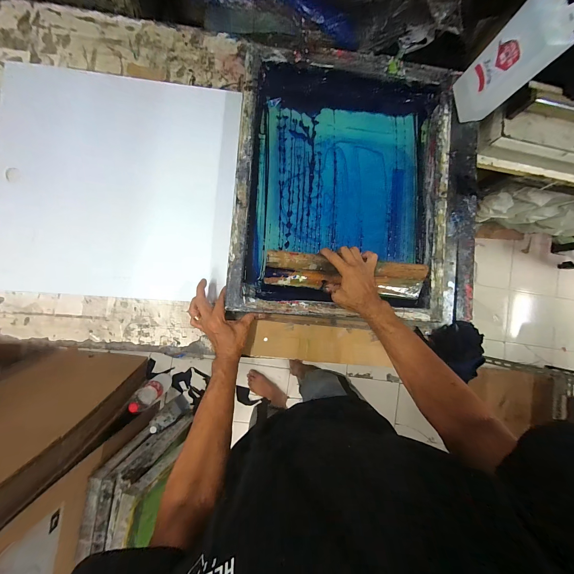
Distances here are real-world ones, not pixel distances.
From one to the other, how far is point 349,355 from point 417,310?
6.78 inches

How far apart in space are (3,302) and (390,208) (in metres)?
0.83

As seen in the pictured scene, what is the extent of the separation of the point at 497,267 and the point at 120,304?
5.851 ft

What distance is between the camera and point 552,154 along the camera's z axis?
2.089 ft

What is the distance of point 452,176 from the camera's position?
1.983ft

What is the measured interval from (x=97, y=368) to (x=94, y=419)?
46.3 cm

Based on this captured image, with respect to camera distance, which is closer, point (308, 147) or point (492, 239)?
point (308, 147)

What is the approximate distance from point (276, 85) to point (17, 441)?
1.48 metres

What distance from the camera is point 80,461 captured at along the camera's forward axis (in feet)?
2.54

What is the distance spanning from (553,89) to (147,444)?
158.7cm

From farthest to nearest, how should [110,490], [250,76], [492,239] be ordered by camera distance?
[492,239] > [110,490] > [250,76]

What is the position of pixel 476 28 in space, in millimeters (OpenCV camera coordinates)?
(475, -650, 641)

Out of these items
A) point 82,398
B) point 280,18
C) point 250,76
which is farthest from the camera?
point 82,398

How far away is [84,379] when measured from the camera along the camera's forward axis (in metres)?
1.19

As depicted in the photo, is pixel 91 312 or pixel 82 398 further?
pixel 82 398

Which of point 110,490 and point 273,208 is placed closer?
point 273,208

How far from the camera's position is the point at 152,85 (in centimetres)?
53.4

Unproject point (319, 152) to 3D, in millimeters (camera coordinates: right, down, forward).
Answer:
(73, -299, 570)

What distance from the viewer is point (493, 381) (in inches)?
53.07

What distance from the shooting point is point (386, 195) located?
581 millimetres

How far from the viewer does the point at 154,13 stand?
890mm

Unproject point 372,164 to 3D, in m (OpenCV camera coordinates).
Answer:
(0.195, -0.279, 0.582)

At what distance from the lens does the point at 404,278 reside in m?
0.54
